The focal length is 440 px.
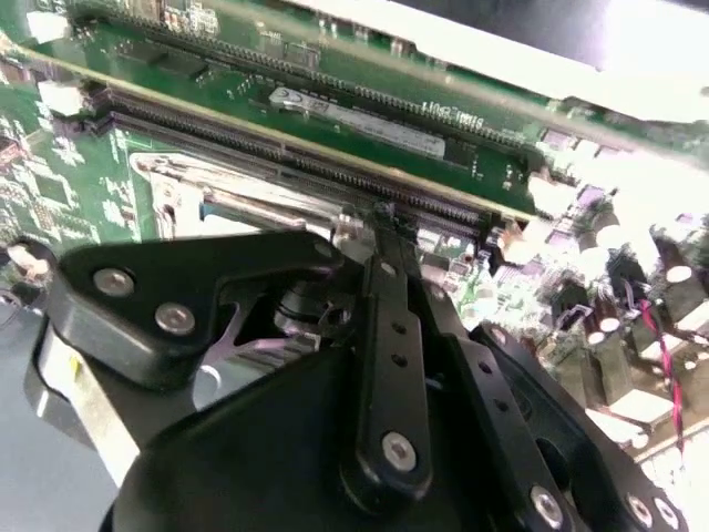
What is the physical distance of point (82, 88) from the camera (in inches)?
5.20

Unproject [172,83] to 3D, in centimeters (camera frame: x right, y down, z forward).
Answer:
(-4.5, -4.5, 11.0)

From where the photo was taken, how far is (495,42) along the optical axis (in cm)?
5.0

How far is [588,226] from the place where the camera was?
0.142 metres

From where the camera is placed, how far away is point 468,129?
128 millimetres

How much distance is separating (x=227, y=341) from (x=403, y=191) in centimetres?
7.7

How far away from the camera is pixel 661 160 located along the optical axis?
0.123 meters

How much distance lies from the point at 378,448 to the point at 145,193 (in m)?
0.153

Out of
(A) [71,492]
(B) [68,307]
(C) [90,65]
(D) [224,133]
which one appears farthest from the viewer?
(A) [71,492]

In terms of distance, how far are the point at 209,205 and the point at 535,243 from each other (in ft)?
0.373

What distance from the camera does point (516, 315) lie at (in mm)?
176

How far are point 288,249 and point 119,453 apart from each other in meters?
0.054

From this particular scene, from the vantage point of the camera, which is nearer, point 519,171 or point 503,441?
point 503,441

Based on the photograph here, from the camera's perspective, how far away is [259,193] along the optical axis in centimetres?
15.9

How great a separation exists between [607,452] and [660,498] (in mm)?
11

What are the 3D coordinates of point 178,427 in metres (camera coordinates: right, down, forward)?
(-0.024, 0.023, 0.061)

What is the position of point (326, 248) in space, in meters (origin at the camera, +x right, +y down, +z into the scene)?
(-0.007, -0.004, 0.113)

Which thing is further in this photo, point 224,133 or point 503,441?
point 224,133

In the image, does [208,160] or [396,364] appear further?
[208,160]

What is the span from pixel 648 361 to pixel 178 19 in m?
0.190

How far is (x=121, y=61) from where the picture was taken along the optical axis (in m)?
0.112

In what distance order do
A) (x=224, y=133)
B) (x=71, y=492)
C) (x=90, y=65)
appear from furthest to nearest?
1. (x=71, y=492)
2. (x=224, y=133)
3. (x=90, y=65)

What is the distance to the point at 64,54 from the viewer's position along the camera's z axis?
10.8cm
